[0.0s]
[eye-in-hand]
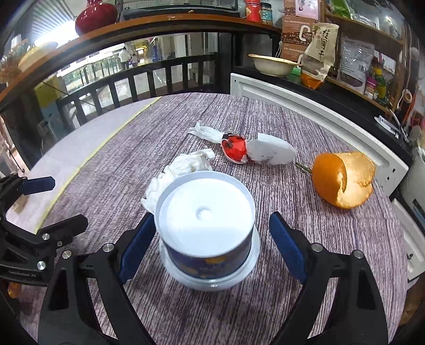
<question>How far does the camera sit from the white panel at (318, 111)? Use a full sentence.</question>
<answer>The camera sees the white panel at (318, 111) at a depth of 39.8 cm.</answer>
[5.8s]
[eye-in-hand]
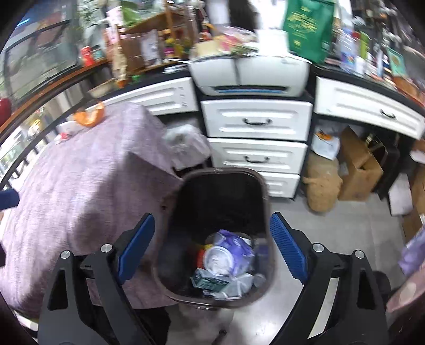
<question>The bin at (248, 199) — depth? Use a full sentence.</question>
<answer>Looking through the camera, the bin at (248, 199) is about 41.5 cm away.</answer>
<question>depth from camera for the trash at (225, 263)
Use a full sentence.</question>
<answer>The trash at (225, 263) has a depth from the camera of 41.6 cm.</answer>
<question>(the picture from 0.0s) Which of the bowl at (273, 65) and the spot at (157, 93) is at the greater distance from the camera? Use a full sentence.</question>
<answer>Measured from the camera, the farther of the bowl at (273, 65) and the spot at (157, 93) is the spot at (157, 93).</answer>
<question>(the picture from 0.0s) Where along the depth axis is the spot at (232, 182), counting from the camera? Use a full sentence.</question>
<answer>The picture puts the spot at (232, 182) at a depth of 11.1 cm.</answer>
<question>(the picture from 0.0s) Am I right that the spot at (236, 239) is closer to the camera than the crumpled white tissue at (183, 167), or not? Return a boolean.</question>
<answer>True</answer>
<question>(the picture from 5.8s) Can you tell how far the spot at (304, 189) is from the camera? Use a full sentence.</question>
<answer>The spot at (304, 189) is at a depth of 86.0 cm.</answer>
